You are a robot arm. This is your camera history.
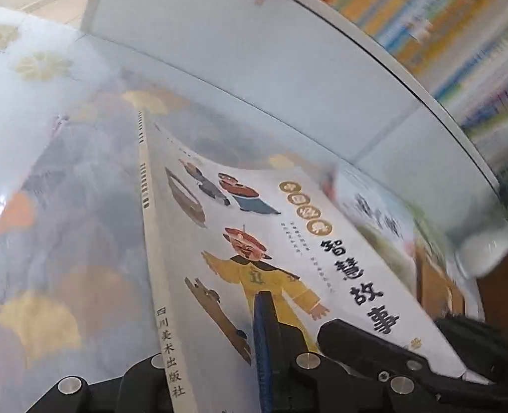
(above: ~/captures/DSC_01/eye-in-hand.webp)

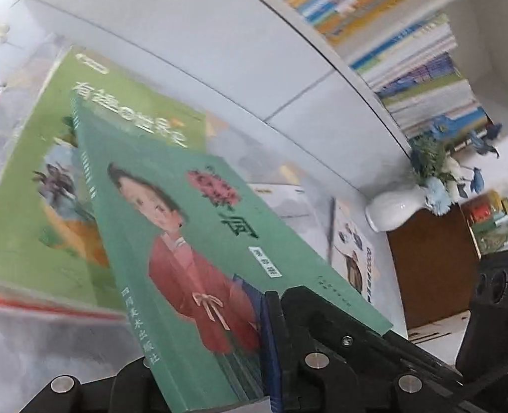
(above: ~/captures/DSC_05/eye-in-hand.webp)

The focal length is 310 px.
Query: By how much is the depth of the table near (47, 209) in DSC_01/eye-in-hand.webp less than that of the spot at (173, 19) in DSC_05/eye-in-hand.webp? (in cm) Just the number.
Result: 17.5
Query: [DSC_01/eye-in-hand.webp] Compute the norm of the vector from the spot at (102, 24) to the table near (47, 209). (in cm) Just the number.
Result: 31.5
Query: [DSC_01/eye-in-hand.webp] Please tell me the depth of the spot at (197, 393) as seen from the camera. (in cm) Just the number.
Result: 6.5
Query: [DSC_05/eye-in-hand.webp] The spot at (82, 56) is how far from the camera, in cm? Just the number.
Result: 21.9
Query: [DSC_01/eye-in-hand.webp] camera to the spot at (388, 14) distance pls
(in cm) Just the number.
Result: 35.8
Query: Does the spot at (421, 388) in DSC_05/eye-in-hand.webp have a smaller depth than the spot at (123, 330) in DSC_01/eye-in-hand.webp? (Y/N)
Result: Y.
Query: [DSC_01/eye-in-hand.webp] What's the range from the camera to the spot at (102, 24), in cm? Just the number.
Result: 34.9
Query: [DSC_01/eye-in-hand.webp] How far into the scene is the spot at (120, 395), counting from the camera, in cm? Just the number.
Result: 6.0
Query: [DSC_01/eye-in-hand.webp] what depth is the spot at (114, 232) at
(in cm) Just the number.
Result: 22.1
